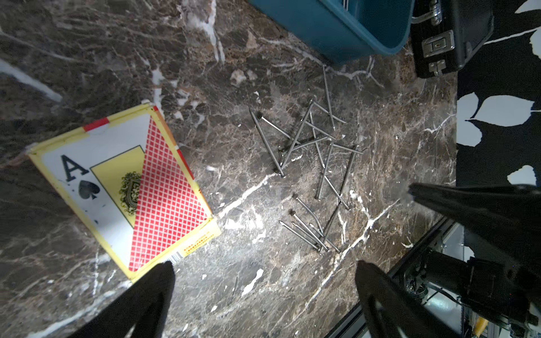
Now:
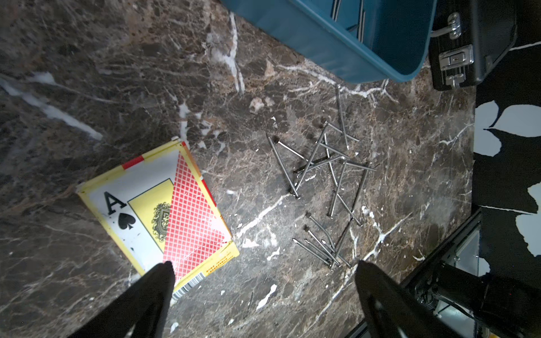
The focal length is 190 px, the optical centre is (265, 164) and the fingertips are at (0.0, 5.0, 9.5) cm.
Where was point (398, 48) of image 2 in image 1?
[382, 21]
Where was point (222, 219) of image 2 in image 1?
[201, 195]
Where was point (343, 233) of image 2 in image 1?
[332, 217]
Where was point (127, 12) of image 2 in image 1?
out of view
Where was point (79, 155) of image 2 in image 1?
[34, 118]
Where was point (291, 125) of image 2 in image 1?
[276, 102]
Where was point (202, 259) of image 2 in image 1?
[179, 236]
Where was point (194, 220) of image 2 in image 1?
[169, 193]
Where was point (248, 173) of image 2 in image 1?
[231, 149]
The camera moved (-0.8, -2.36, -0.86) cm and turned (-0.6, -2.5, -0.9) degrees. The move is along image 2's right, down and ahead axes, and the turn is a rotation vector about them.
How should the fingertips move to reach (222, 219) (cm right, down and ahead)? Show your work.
Same point in image 1: (201, 195)
Lens distortion: small
With the camera's turn undone = (201, 195) rotated by (0.6, 2.5, 0.9) degrees = (210, 192)
Disparity in y = 192 − 219 = -27 px
Pixels from centre = 192 − 164 = 28 px
Depth = (focal length × move down − pixels from centre × move ahead) ÷ disparity = (190 × (-2.36) − 28 × (-0.86)) ÷ (-27) = (-448.4 − (-24.08)) ÷ (-27) = -424.32 ÷ (-27) = 15.7 cm
Right of the camera ≈ -3.6 cm
Down from the camera ≈ 4.3 cm
Offset = (right, down, depth) − fingertips = (-3.6, 4.3, 15.7) − (0.0, 5.0, 9.5) = (-3.6, -0.7, 6.2) cm
Between the fingers? no
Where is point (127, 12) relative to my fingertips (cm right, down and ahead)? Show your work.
Same point in image 1: out of view, so can't triangulate
Estimated depth ≈ 13.1 cm
Right of the camera ≈ -9.6 cm
Down from the camera ≈ -9.9 cm
Offset = (right, down, depth) − fingertips = (-9.6, -9.9, 13.1) − (0.0, 5.0, 9.5) = (-9.6, -14.9, 3.6) cm
Between the fingers? no
